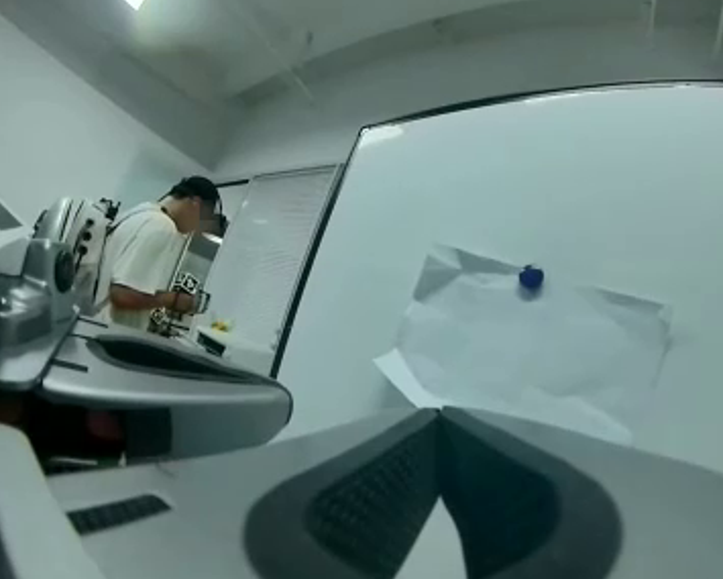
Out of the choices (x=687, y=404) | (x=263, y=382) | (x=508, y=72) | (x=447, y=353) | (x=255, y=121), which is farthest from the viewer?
(x=255, y=121)

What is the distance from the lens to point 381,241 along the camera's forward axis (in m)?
0.493

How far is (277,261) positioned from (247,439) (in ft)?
6.931

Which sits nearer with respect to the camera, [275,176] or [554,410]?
[554,410]

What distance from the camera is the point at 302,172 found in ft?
7.740

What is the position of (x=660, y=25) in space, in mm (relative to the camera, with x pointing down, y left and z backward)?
(-1712, -1831, -950)

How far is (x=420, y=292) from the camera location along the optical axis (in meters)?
0.400

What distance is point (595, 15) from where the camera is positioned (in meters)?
1.171

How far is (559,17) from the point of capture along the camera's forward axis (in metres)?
1.322

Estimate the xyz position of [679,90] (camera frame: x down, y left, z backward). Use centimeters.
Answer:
(-28.6, -44.3, -23.8)

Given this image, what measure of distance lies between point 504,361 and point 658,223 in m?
0.244

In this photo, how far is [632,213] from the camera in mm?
261

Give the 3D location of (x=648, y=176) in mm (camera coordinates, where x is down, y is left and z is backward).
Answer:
(-135, -343, -255)

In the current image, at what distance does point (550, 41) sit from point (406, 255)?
2.188 m

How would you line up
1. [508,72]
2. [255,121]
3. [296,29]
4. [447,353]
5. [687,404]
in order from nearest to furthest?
[687,404], [447,353], [508,72], [296,29], [255,121]

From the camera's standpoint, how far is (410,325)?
403mm

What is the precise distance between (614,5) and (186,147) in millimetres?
4155

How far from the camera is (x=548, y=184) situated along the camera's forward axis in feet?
1.119

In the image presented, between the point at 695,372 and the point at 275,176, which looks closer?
the point at 695,372

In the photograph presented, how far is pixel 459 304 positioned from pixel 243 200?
110.38 inches

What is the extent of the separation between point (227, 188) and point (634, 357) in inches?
138.11

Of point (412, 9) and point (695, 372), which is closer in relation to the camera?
point (695, 372)

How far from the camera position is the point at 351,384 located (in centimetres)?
44.1
